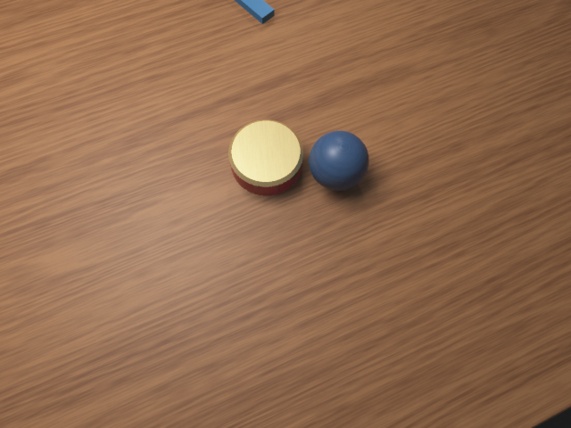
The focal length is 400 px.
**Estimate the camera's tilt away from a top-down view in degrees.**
19

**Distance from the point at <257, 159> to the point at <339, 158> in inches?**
3.6

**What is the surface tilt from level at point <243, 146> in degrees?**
0

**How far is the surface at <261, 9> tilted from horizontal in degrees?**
1

